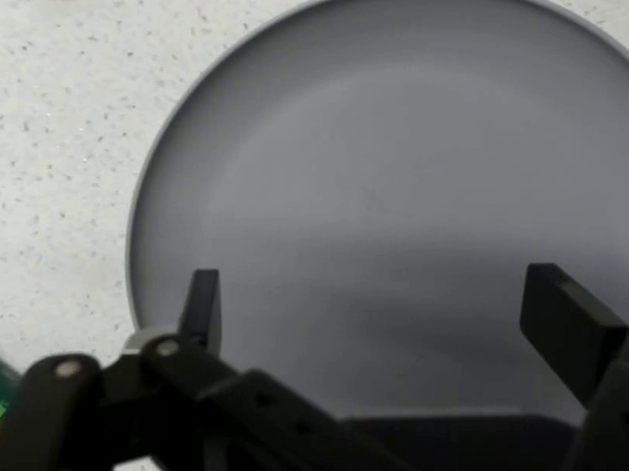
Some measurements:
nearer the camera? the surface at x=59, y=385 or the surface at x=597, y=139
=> The surface at x=59, y=385 is the nearer one.
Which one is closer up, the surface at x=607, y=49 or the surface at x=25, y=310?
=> I'd say the surface at x=607, y=49.
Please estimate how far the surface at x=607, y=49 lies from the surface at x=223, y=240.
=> About 186 millimetres apart.
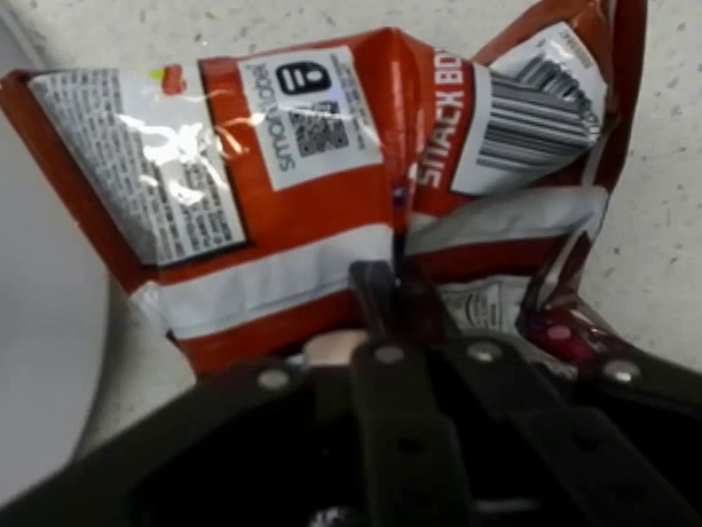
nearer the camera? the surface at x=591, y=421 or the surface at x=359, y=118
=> The surface at x=591, y=421 is the nearer one.
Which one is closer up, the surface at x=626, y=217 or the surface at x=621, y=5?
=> I'd say the surface at x=621, y=5.
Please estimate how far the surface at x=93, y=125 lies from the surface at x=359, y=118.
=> About 51 millimetres apart.
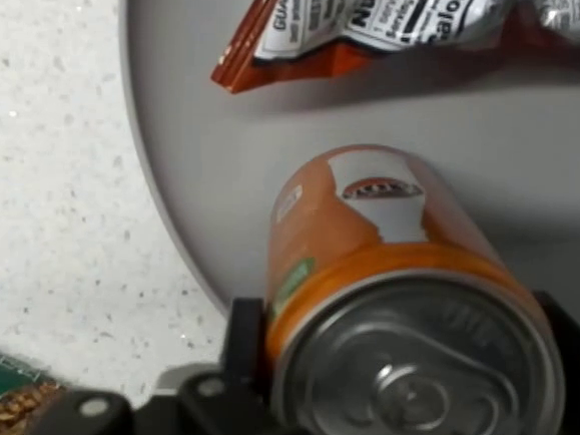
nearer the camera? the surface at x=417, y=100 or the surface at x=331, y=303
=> The surface at x=331, y=303 is the nearer one.
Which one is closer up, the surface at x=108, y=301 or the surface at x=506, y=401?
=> I'd say the surface at x=506, y=401.
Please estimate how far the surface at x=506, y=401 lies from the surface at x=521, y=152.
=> About 109 millimetres apart.
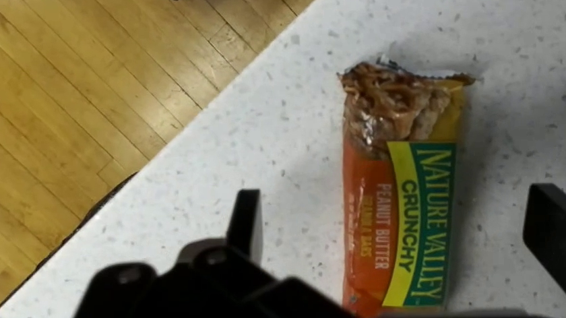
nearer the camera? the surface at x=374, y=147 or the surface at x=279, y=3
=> The surface at x=374, y=147 is the nearer one.
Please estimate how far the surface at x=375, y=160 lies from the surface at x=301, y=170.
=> About 39 millimetres apart.
